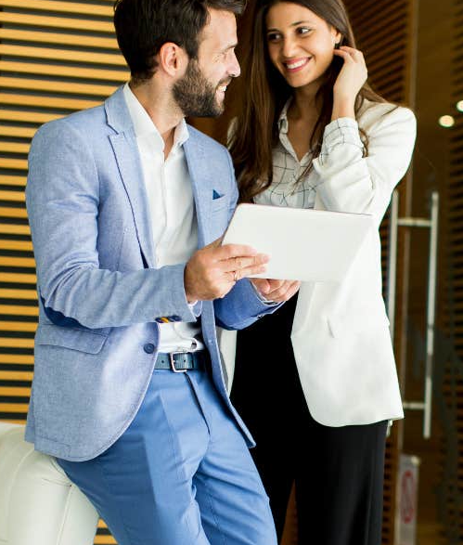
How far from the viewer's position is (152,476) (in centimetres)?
221

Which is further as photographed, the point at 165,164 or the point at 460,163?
the point at 460,163

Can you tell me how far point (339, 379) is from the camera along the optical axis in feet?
8.56

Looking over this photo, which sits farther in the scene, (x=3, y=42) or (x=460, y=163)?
(x=460, y=163)

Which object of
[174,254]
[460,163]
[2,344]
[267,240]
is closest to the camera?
[267,240]

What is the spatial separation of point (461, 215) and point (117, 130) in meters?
2.38

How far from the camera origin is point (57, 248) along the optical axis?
7.23 ft

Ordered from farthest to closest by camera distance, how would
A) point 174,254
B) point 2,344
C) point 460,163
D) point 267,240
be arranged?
point 460,163
point 2,344
point 174,254
point 267,240

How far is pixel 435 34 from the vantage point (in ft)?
15.0

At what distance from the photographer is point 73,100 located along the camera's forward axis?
368 cm

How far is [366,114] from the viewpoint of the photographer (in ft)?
9.26

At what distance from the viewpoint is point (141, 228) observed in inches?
91.4

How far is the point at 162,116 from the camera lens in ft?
8.08

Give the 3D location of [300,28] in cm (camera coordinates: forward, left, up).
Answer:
(278, -16, 58)

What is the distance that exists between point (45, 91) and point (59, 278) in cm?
161

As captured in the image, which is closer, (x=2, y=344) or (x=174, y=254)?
(x=174, y=254)

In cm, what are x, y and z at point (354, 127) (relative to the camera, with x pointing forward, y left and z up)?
(266, -28, 33)

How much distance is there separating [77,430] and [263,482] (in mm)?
657

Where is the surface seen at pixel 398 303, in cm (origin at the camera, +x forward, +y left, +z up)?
(456, -65, -12)

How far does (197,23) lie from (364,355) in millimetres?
826

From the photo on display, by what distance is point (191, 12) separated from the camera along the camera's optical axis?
2.43 metres

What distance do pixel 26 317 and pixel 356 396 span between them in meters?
1.34

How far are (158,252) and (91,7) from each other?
1.53m
